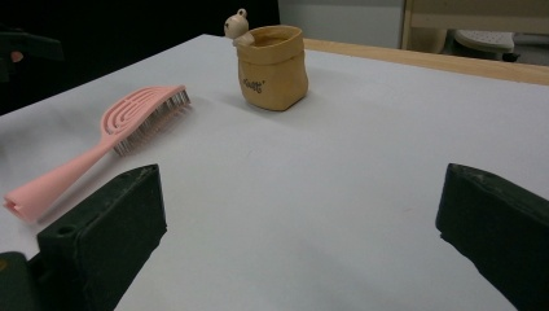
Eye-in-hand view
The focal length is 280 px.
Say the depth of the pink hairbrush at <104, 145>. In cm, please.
29.3 centimetres.
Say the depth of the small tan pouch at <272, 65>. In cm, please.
29.3 centimetres.
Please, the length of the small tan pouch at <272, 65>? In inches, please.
4.2 inches.
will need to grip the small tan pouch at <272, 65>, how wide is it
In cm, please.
7.5 centimetres.
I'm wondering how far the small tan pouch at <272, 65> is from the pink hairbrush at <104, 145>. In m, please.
0.195 metres.
